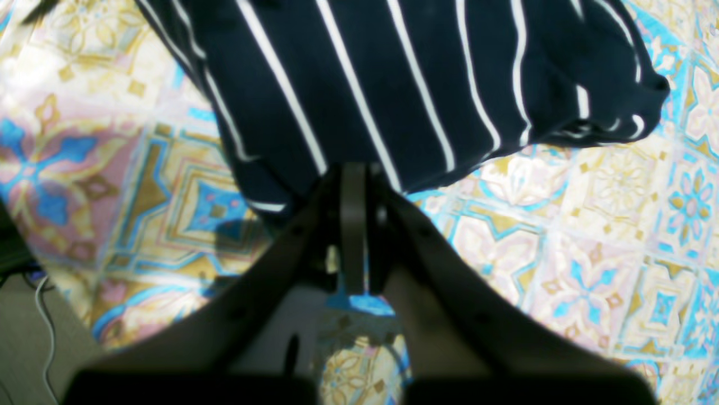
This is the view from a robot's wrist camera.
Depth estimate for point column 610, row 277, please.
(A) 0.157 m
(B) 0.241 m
(B) 0.241 m
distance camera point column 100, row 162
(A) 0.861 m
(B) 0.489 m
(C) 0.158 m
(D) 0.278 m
(C) 0.158 m
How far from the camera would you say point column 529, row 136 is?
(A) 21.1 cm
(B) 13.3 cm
(A) 21.1 cm
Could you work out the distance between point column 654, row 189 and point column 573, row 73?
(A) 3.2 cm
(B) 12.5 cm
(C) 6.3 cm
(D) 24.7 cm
(B) 12.5 cm
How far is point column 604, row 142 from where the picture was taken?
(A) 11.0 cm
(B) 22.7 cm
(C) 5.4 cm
(B) 22.7 cm
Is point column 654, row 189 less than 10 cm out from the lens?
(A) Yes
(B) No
(B) No
